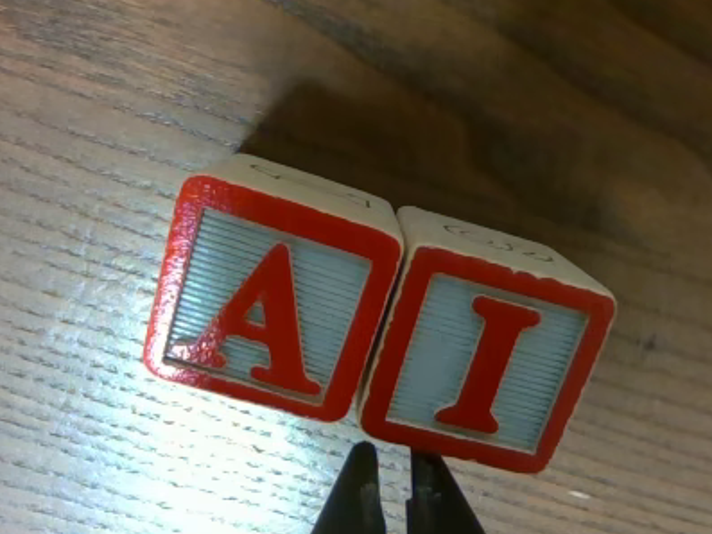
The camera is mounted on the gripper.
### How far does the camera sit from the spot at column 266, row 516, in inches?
4.8

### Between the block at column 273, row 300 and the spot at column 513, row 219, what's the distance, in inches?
2.0

